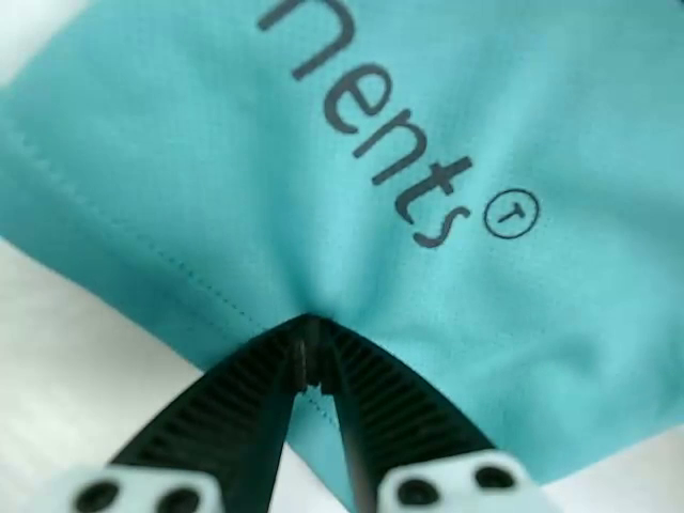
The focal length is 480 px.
[request] depth of point 356,447
Write numbers in words.
[reply] Nine centimetres
[request] Can you measure point 184,497 to point 356,447? Write numbers in words.
[reply] Three centimetres
[request] Which object, point 273,350 or point 259,455, has more distance to the camera?
[reply] Point 273,350
[request] Estimate how far from the lens point 204,402 is. Write numbers in words.
[reply] Ten centimetres
